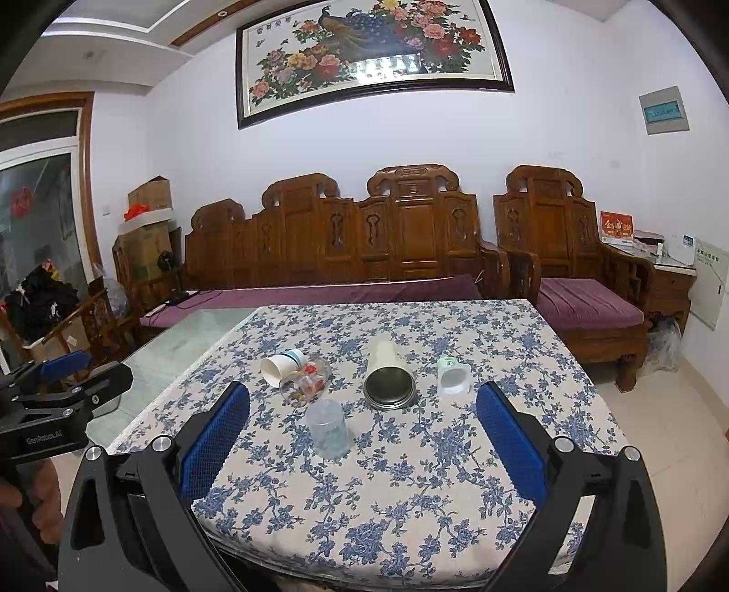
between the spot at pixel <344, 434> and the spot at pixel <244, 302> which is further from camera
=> the spot at pixel <244, 302>
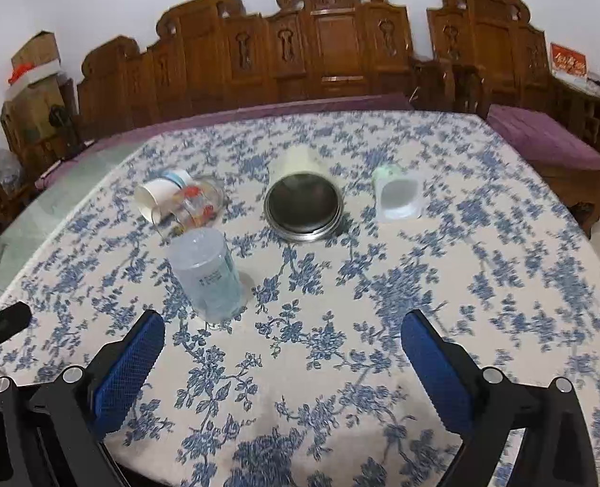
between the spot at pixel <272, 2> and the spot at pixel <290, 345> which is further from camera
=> the spot at pixel <272, 2>
